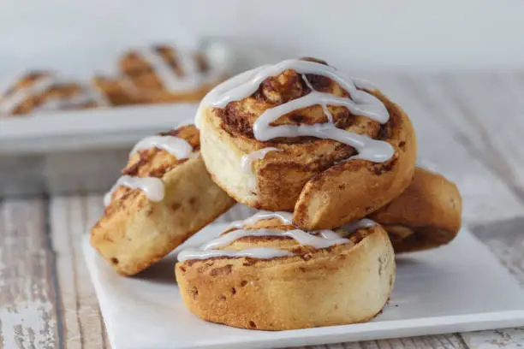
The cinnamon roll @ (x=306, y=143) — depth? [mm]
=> 507 mm.
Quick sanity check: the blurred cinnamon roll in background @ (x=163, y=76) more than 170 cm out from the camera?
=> No.
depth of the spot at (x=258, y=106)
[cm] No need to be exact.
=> 52 cm.
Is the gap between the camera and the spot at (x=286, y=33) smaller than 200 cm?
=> Yes.
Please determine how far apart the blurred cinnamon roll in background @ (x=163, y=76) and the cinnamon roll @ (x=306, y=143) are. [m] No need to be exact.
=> 0.35 m.
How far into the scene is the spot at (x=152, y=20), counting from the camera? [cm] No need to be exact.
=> 104 cm.
